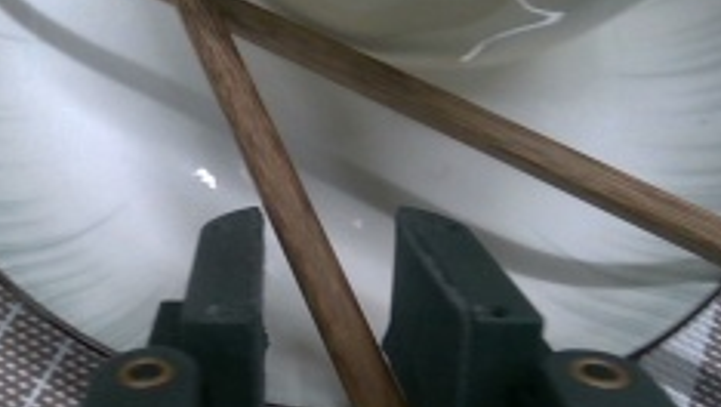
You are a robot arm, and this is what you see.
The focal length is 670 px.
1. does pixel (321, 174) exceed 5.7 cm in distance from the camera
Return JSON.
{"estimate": true}
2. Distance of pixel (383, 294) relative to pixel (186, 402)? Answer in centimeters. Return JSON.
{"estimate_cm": 6.8}
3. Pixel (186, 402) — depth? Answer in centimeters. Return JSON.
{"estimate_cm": 6.2}
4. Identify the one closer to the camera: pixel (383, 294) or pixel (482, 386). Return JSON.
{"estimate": "pixel (482, 386)"}
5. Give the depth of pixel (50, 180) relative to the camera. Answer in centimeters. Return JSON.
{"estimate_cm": 12.2}
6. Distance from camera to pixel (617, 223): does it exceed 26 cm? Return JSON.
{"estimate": false}
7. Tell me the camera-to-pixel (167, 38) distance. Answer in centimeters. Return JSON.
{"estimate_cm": 14.4}
